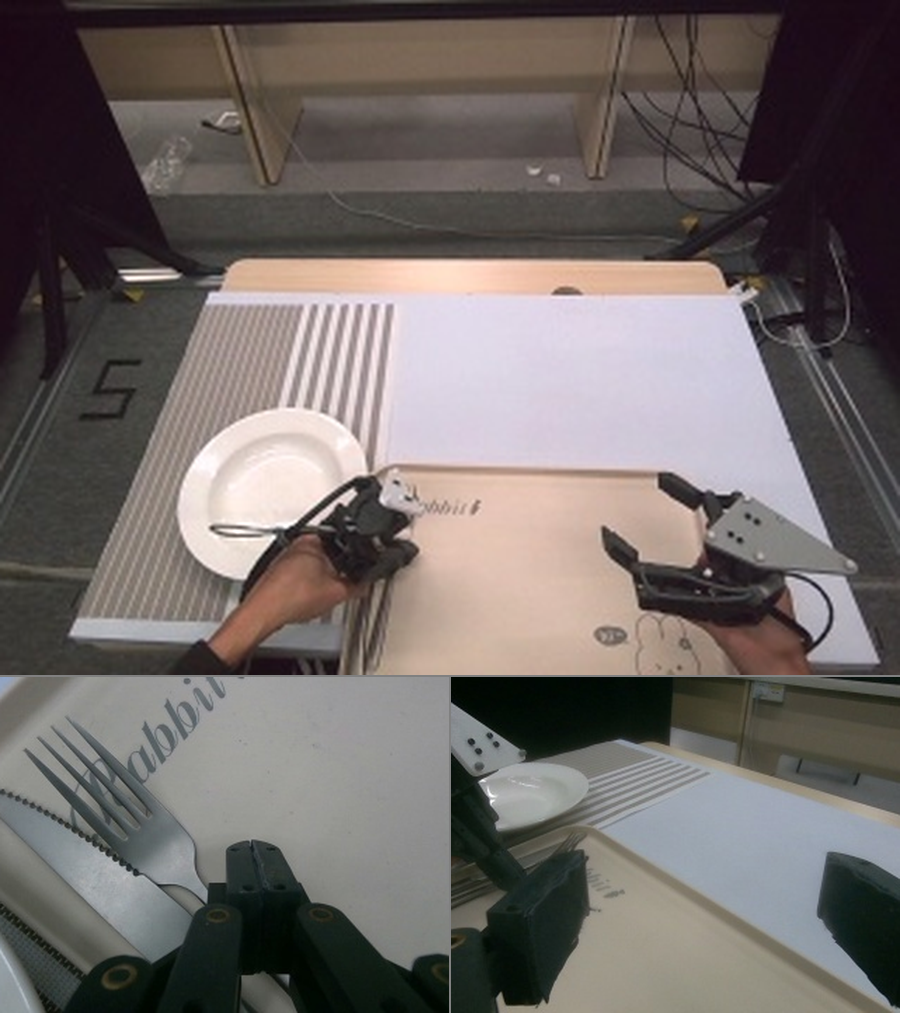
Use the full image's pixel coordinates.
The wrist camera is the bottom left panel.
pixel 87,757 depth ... 0.119 m
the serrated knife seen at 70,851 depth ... 0.112 m
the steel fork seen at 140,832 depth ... 0.115 m
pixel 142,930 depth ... 0.108 m
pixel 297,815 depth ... 0.119 m
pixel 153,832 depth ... 0.115 m
